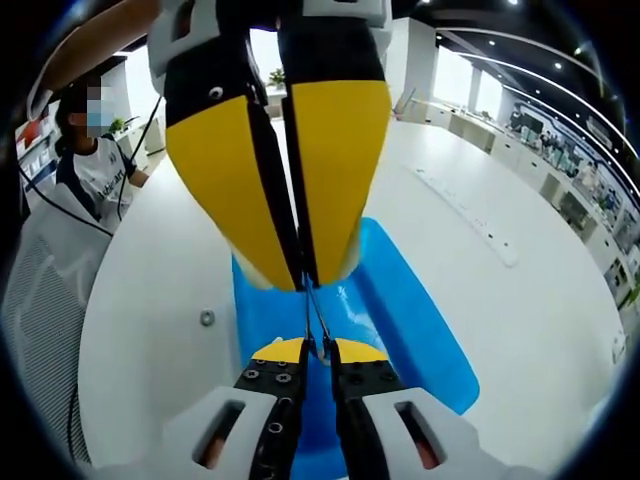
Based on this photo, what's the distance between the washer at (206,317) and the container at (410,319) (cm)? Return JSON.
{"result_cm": 17.1}

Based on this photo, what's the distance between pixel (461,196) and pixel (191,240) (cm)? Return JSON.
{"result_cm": 44.6}

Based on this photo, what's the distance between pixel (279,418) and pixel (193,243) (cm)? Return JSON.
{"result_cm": 23.6}

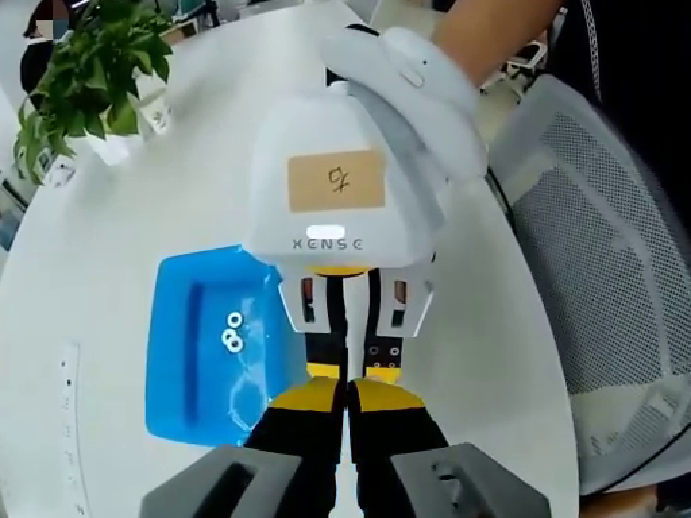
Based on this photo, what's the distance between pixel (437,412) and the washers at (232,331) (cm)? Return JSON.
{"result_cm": 19.9}

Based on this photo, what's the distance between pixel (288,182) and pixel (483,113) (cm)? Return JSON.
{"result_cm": 207.1}

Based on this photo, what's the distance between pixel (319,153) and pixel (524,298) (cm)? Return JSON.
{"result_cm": 26.4}

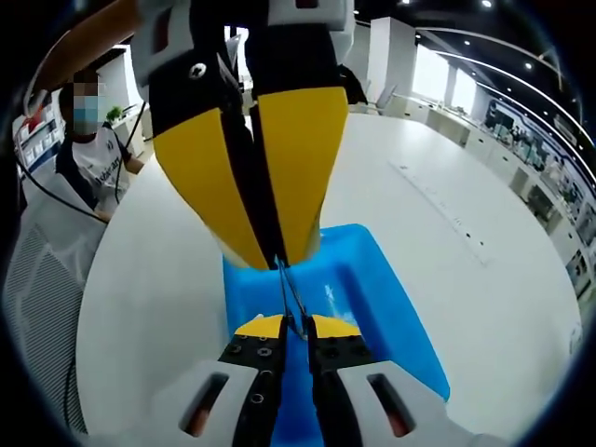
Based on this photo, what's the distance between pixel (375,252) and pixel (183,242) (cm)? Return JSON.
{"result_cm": 21.6}

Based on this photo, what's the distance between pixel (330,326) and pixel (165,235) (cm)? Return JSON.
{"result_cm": 24.1}

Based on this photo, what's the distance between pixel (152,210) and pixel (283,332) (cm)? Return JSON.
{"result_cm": 30.1}

